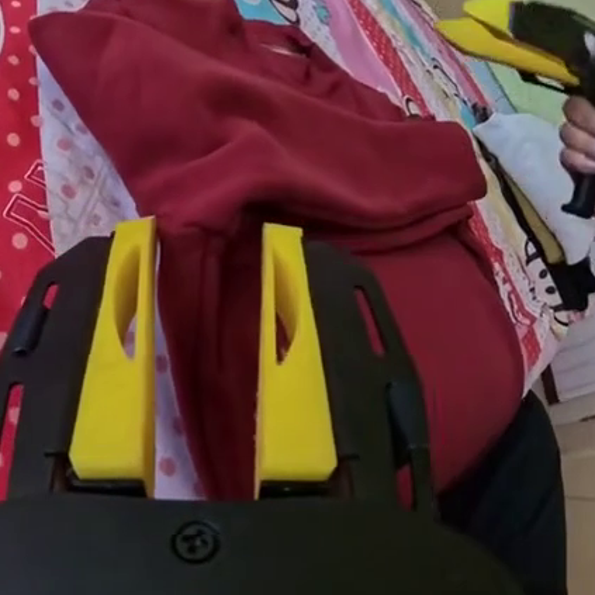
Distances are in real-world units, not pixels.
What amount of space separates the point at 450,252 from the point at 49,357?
433mm

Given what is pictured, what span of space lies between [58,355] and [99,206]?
132mm

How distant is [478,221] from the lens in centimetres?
61.5

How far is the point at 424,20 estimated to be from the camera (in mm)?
1130

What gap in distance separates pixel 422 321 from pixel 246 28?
33.2cm

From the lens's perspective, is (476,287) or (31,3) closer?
(31,3)

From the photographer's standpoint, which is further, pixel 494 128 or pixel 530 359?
pixel 494 128

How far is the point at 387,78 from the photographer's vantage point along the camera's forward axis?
23.34 inches

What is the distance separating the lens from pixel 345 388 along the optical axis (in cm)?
8.2

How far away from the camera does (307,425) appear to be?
0.075m

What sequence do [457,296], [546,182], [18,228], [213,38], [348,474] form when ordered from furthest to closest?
[546,182]
[457,296]
[213,38]
[18,228]
[348,474]

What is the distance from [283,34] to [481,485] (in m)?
0.638

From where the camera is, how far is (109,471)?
0.201 ft

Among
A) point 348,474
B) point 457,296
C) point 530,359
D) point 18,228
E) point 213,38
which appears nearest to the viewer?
point 348,474

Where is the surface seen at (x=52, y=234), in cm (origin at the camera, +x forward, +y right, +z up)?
(15.9, -11.3, 2.7)

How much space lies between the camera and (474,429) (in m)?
0.374

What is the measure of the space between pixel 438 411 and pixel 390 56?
62.9cm

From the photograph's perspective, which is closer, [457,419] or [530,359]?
[457,419]

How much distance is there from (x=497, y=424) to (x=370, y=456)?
1.386 ft

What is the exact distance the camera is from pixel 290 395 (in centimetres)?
7.9

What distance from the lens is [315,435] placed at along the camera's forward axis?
74 millimetres

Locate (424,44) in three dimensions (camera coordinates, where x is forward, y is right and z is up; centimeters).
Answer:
(94.3, 38.6, 67.6)

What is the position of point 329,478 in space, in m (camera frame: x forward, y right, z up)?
(0.071, 0.007, -0.033)
